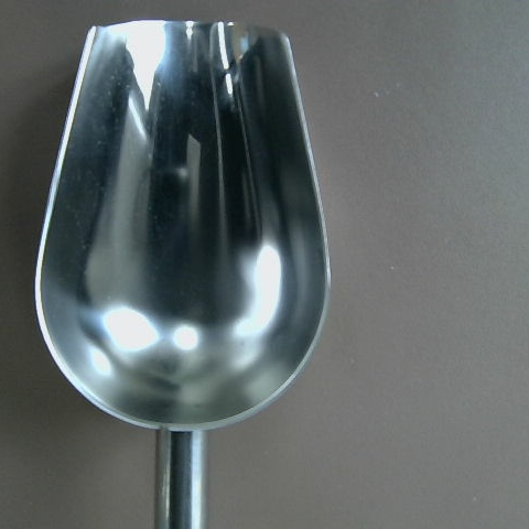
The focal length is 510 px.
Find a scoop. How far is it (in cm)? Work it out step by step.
Location: (183, 278)
Edge pixels: (37, 270), (329, 278)
Size in pixels = √((329 − 37)² + (278 − 270)²) = 292 px
True size ≈ 10.4 cm
Depth = focal length × true size / size in pixels = 510 × 10.4 / 292 = 18.2 cm
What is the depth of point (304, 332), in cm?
18.4
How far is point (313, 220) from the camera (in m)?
0.185
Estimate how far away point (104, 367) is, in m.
0.177
